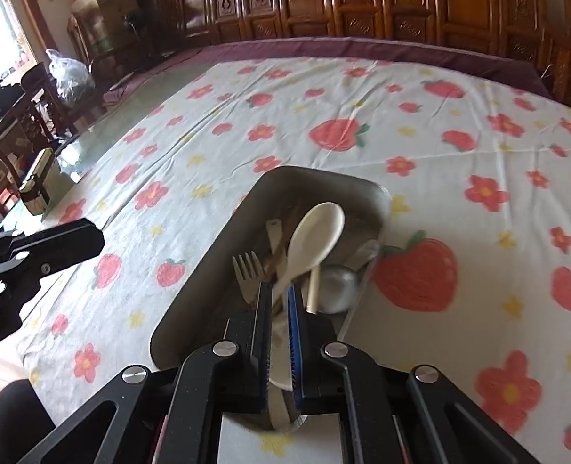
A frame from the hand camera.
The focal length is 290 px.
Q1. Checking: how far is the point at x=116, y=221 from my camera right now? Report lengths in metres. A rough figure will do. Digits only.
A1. 0.36

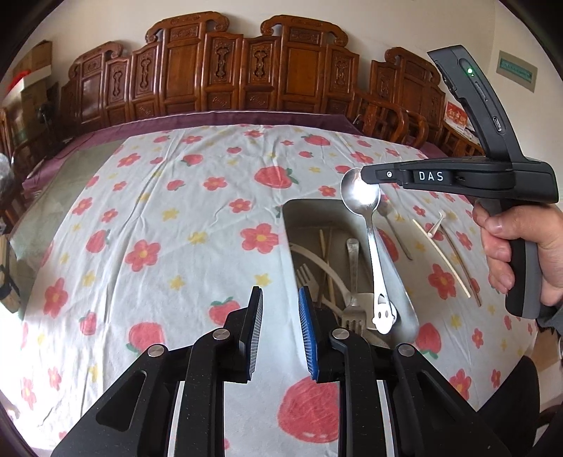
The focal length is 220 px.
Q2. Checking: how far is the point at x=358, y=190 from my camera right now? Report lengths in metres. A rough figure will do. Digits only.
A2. 0.20

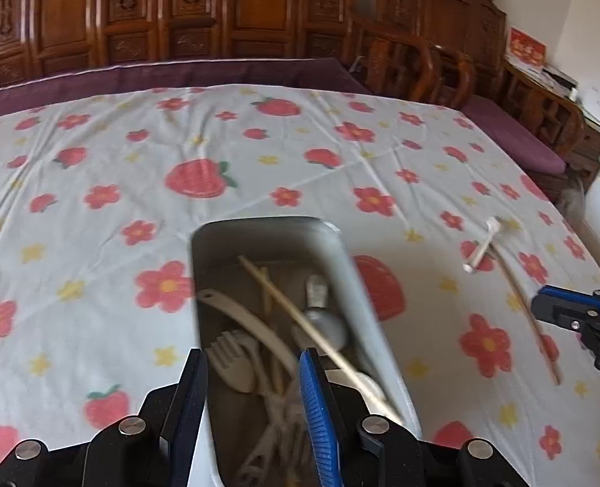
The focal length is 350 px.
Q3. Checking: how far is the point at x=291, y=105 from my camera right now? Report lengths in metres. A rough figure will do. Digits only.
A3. 0.58

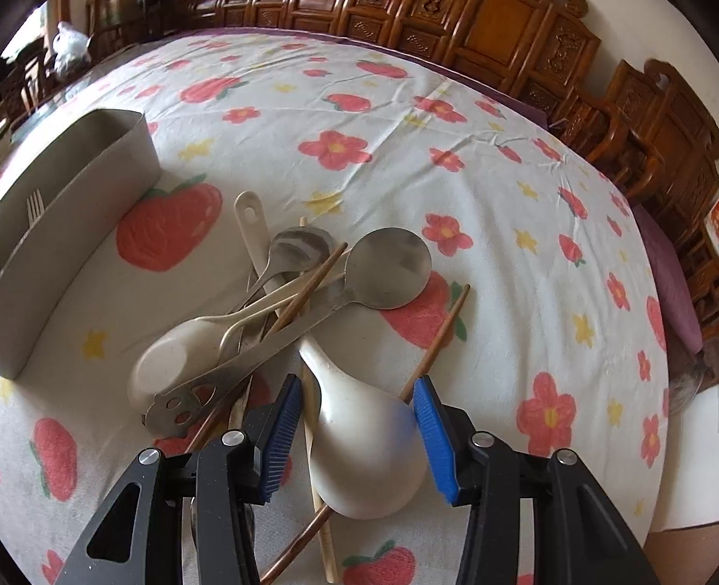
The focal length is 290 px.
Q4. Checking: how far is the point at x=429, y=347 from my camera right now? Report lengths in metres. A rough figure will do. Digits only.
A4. 0.15

